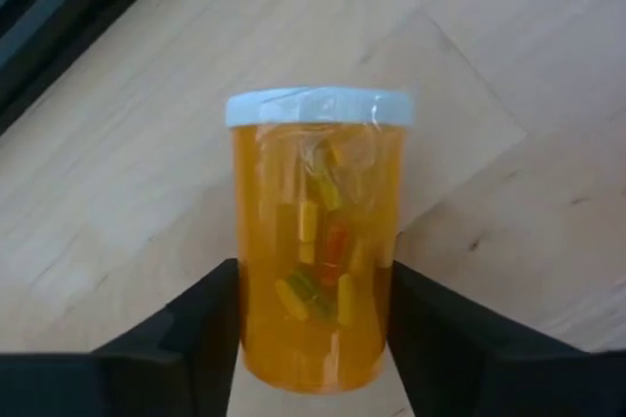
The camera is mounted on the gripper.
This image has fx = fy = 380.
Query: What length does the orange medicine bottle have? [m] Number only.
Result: 0.067
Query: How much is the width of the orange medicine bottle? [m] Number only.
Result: 0.038
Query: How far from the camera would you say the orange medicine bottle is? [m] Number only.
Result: 0.080
